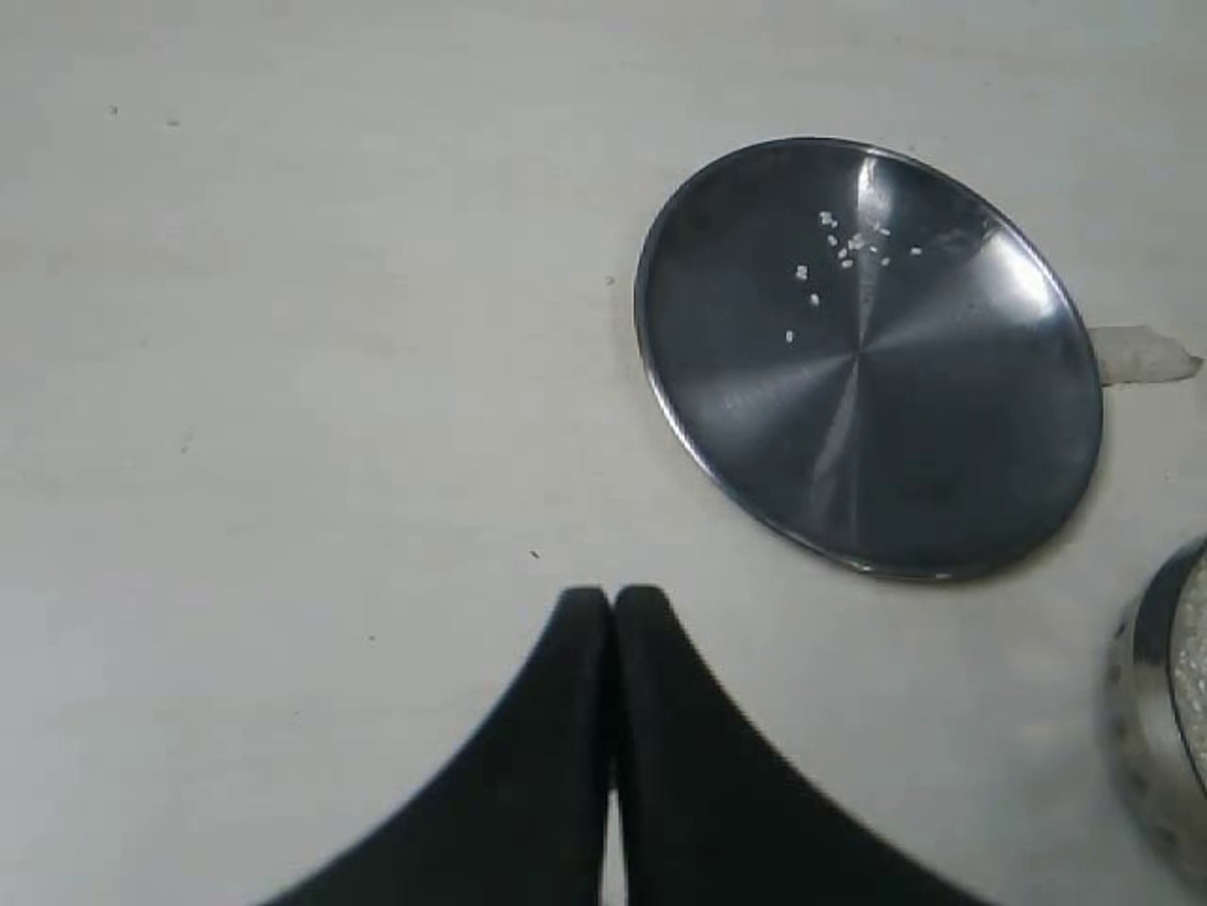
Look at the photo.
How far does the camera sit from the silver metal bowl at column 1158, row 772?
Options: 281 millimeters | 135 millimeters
281 millimeters

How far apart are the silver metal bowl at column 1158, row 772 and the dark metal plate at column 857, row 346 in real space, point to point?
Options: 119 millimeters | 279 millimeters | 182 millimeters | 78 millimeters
182 millimeters

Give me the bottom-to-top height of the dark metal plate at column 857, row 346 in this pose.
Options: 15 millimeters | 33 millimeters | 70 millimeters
15 millimeters

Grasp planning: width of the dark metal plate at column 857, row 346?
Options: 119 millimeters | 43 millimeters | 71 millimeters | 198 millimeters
198 millimeters

